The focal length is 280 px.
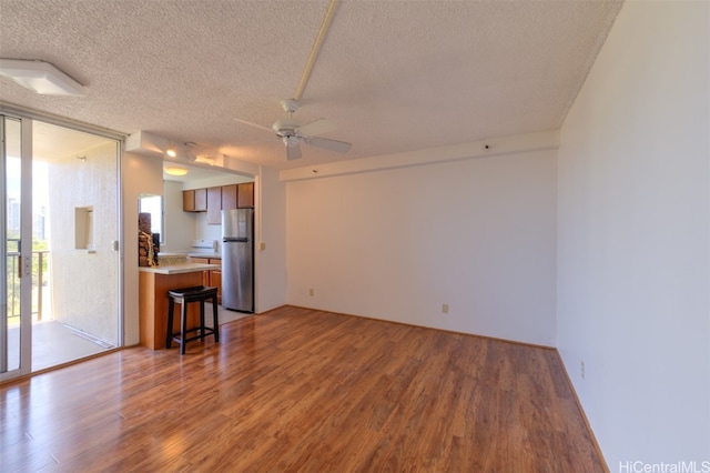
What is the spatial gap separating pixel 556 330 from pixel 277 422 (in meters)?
3.15

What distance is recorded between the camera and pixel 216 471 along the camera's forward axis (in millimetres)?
1562

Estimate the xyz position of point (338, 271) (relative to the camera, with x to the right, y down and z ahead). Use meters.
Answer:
(-0.27, 0.59, 4.68)

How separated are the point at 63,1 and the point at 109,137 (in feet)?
7.38

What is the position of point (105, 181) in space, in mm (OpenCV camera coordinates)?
(-3032, -668, 3375)

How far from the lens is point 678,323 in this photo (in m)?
0.99

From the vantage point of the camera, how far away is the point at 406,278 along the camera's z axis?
412cm

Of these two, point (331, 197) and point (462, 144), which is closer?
point (462, 144)

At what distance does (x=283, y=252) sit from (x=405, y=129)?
316cm

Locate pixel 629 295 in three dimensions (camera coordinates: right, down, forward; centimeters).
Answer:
(135, 29, 136)

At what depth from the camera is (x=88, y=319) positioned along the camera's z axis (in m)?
3.62

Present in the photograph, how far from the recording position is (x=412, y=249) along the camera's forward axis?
4.07 meters

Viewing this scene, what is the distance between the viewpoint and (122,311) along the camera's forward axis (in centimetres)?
325

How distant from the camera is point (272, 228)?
4918 millimetres

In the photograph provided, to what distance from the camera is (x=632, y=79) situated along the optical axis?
4.42 feet

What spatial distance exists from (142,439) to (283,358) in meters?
1.34

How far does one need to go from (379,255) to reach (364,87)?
262 centimetres

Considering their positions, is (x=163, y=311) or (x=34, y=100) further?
(x=163, y=311)

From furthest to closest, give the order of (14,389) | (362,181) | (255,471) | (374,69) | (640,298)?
(362,181) > (14,389) > (374,69) > (255,471) > (640,298)

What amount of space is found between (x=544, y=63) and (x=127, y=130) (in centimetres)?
404

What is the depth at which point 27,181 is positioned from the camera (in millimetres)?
2605

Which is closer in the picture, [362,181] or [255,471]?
[255,471]

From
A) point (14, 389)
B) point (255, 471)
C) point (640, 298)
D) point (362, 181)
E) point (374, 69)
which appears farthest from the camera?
point (362, 181)
